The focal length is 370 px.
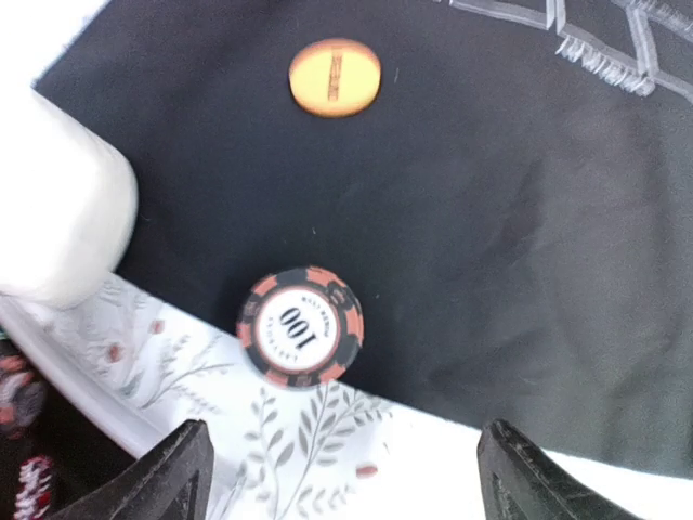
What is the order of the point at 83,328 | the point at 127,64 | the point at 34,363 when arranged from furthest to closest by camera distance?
the point at 127,64, the point at 83,328, the point at 34,363

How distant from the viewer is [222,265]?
0.162 m

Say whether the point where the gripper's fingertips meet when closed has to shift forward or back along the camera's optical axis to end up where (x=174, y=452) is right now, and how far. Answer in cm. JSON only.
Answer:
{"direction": "back", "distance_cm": 2.1}

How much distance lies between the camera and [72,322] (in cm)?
16.5

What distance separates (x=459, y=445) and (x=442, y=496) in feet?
0.078

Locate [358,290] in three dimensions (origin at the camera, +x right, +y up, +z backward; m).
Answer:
(0.006, -0.015, -0.153)

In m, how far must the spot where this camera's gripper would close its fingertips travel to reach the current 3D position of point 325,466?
0.057

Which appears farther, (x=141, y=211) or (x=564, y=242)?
(x=141, y=211)

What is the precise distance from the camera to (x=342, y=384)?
0.145 m

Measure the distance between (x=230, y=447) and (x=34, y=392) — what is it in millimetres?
107

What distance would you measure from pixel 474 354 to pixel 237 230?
11.8cm

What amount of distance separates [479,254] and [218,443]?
0.142 meters

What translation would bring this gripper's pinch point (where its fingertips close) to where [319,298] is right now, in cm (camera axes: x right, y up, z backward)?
(-0.8, 3.8, -2.5)

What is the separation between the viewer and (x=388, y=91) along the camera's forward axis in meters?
0.180

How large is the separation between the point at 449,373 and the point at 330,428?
54 millimetres

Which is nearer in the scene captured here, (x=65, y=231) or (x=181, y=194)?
(x=65, y=231)

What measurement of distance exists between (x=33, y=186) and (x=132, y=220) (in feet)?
0.216

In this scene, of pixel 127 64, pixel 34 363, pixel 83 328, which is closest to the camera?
pixel 34 363

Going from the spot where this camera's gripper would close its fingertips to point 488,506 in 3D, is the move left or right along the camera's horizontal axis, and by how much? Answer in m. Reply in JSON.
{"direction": "right", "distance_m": 0.039}

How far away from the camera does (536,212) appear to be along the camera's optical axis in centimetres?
15.4

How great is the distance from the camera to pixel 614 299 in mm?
139

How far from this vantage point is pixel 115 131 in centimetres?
19.4

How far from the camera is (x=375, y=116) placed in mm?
176

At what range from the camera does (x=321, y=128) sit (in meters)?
0.177

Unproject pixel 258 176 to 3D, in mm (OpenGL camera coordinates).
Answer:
(-41, 38, -173)

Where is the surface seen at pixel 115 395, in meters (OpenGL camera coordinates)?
(-0.112, -0.069, -0.148)

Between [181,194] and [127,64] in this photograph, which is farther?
[127,64]
